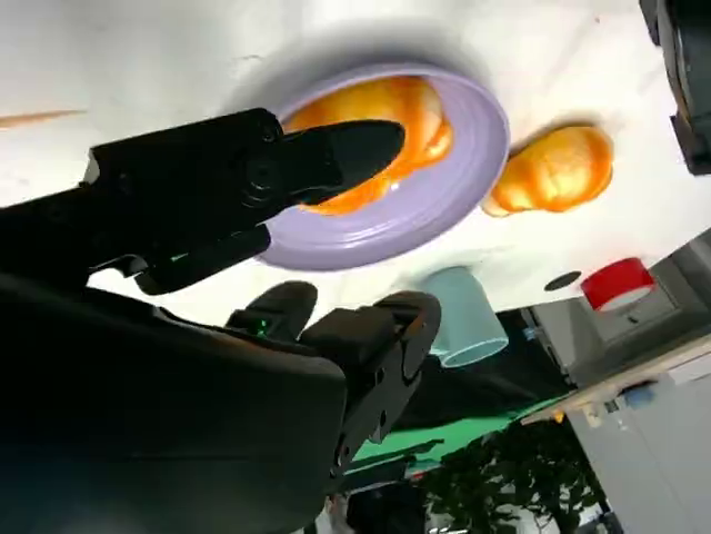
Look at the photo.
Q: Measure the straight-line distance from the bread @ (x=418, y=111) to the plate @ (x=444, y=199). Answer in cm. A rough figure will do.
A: approx. 12 cm
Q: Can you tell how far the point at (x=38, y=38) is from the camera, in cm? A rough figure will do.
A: approx. 18 cm
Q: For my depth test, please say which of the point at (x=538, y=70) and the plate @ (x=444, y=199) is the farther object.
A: the plate @ (x=444, y=199)
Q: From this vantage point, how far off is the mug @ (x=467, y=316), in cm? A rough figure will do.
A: approx. 46 cm
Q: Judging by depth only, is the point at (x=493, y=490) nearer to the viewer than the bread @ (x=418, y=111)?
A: no
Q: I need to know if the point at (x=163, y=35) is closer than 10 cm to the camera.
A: no
